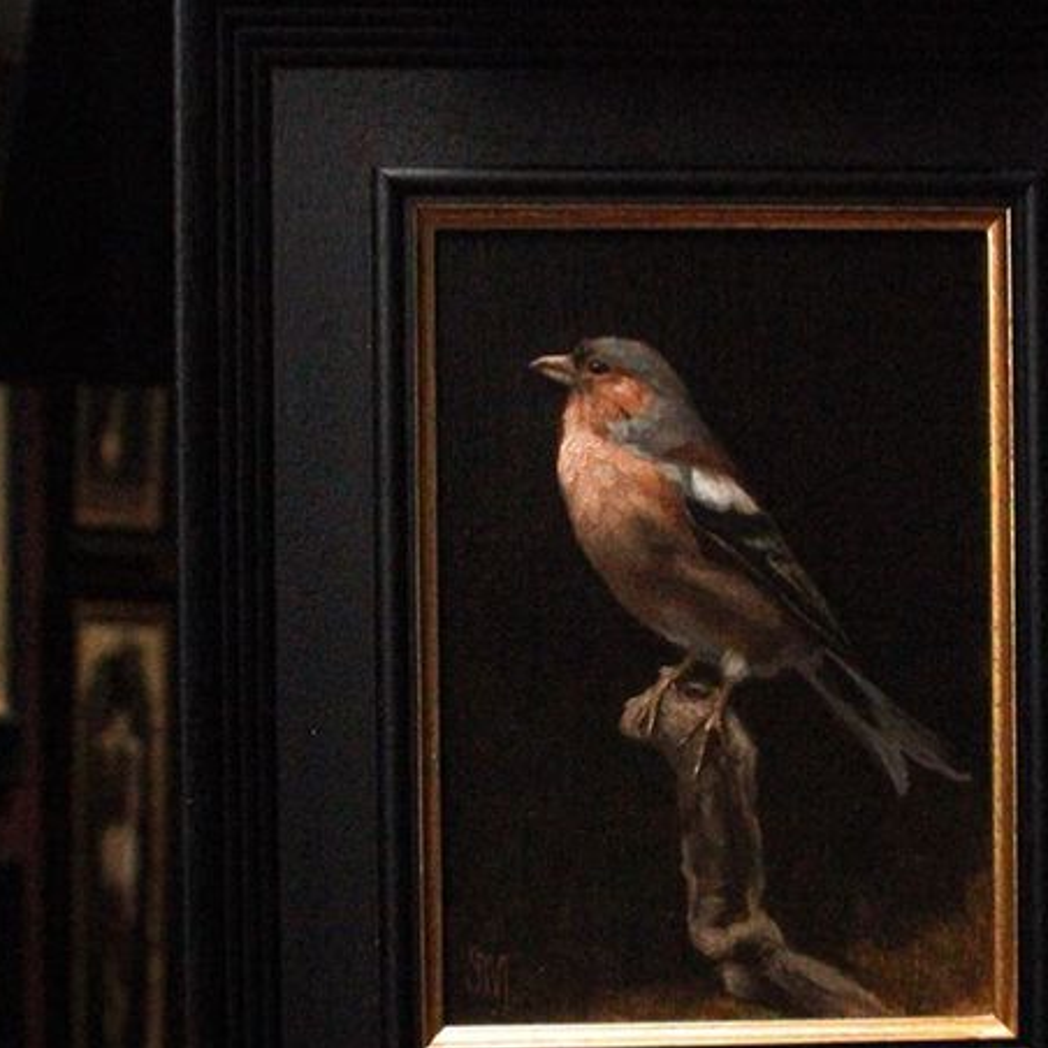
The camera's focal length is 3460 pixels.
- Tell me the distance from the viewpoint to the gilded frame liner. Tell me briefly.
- Estimated at 77.3 cm.
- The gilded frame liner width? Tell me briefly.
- Around 13.1 cm, I'd say.
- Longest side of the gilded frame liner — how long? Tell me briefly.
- Estimated 18.7 cm.
